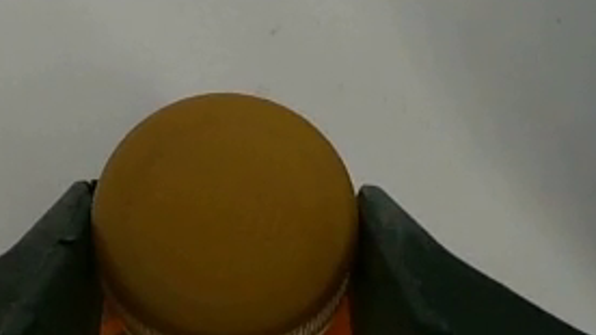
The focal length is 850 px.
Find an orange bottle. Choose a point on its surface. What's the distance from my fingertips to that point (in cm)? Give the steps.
Where the fingertips would meet: pixel (228, 205), depth ≈ 14.9 cm
Orange bottle: pixel (225, 217), depth ≈ 12.4 cm
Forward = object depth − fingertip depth = 12.4 − 14.9 = -2.5 cm
Right of the fingertips ≈ 0.0 cm
Down from the fingertips ≈ -0.2 cm
Distance = √(forward² + right² + down²) = √((-2.5)² + 0.0² + (-0.2)²) = 2.5 cm
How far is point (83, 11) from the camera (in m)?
0.270
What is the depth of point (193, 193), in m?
0.126
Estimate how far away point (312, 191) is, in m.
0.127
